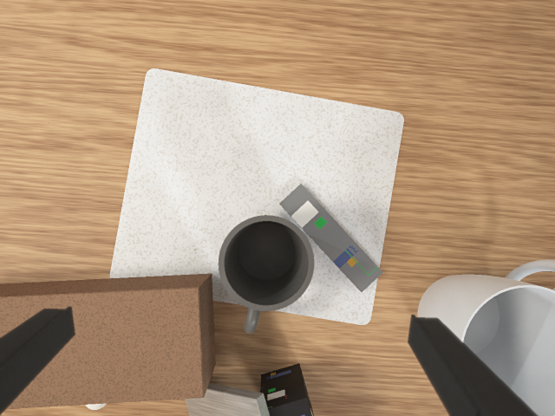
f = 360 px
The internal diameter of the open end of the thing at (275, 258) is 6 cm.
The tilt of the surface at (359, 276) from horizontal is 0 degrees.
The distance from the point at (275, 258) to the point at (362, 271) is 8 cm.
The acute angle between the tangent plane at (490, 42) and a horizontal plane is 0 degrees.
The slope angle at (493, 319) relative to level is 0 degrees.
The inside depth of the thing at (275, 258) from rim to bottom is 8 cm.
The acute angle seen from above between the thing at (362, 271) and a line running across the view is 47 degrees.
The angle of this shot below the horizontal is 89 degrees.
